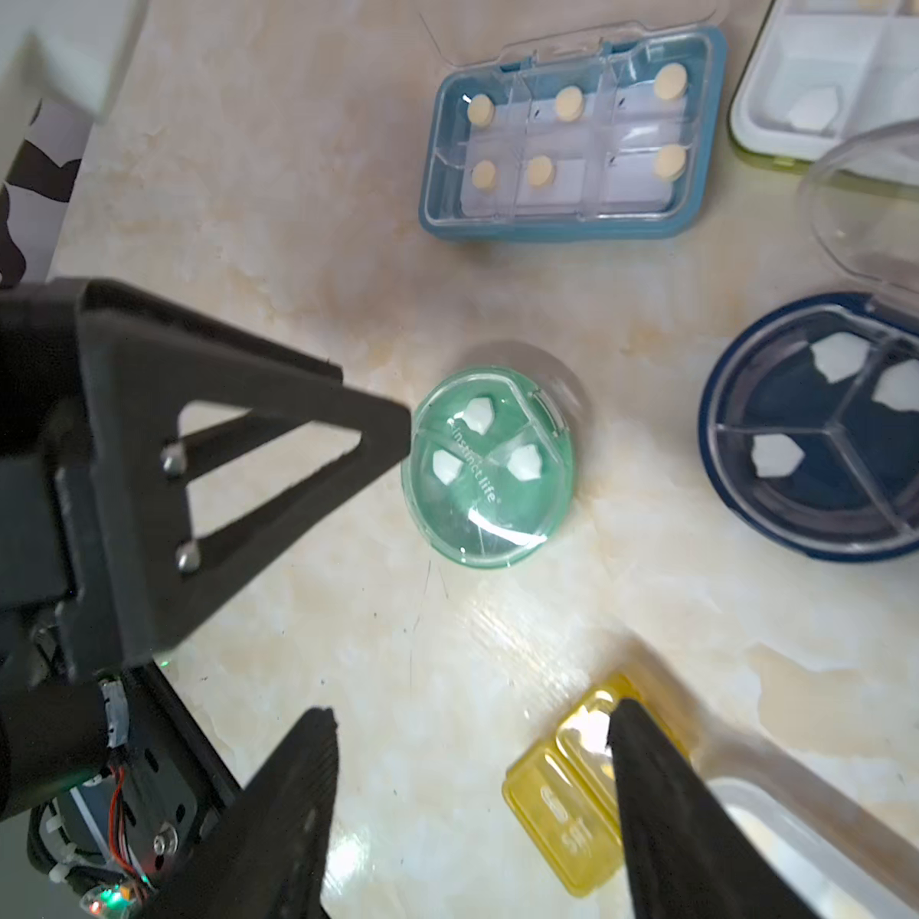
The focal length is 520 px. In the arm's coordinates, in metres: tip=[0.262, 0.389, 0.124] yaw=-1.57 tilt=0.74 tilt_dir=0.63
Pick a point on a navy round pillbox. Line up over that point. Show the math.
Navy round pillbox: at (851, 425)
Spot straight below the gripper: (620, 626)
Offset right in the image: about 0.073 m
Offset up in the image: about 0.065 m
Image right, in the arm's axes = (cos(yaw), sin(yaw)) = (cos(-1.57), sin(-1.57)) = (0.001, -1.000)
Image up, in the arm's axes = (-sin(yaw), cos(yaw)) = (1.000, 0.001)
Move = offset right * image right + offset up * image up = 0.073 * (0.001, -1.000) + 0.065 * (1.000, 0.001) = (0.065, -0.073) m
Goal = tip + move = (0.262, 0.389) + (0.065, -0.073) = (0.327, 0.316) m
Distance to move = sqrt(0.065^2 + (-0.073)^2) = 0.098 m
Lined up to begin with (within 0.02 m)? 0.098 >= 0.02, so no
